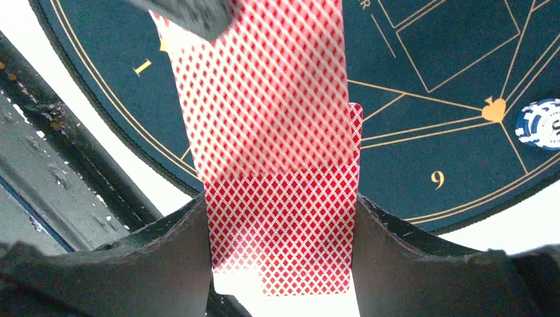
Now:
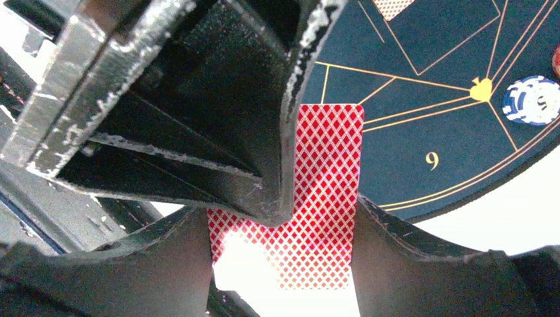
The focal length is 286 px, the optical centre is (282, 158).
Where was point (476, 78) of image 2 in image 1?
[489, 98]
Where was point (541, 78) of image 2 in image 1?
[558, 101]
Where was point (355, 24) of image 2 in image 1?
[366, 37]
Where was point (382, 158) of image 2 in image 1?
[386, 175]
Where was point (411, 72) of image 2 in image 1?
[421, 89]
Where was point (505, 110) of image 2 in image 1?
[518, 132]
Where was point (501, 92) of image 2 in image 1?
[515, 113]
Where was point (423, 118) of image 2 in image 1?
[431, 136]
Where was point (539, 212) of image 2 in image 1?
[546, 237]
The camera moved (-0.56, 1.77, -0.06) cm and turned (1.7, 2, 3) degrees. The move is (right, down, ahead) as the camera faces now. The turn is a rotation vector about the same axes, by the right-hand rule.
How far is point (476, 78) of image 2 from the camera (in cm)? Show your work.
Same point in image 1: (489, 98)
Lens distortion: small
Corrected for the turn = (489, 98) rotated by (-1.7, -2, -3) degrees = (470, 98)
Parallax in y = 98 − 78 = 20 px
Pixels from centre = 98 − 158 = -60 px
Depth = (focal length × move down − pixels from centre × move ahead) ÷ parallax = (286 × 1.77 − (-60) × (-0.06)) ÷ 20 = (506.22 − 3.6) ÷ 20 = 502.62 ÷ 20 = 25.1 cm
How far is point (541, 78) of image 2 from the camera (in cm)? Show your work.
Same point in image 1: (558, 101)
Lens distortion: small
Corrected for the turn = (558, 101) rotated by (-1.7, -2, -3) degrees = (535, 98)
Parallax in y = 98 − 78 = 20 px
Pixels from centre = 98 − 158 = -60 px
Depth = (focal length × move down − pixels from centre × move ahead) ÷ parallax = (286 × 1.77 − (-60) × (-0.06)) ÷ 20 = (506.22 − 3.6) ÷ 20 = 502.62 ÷ 20 = 25.1 cm
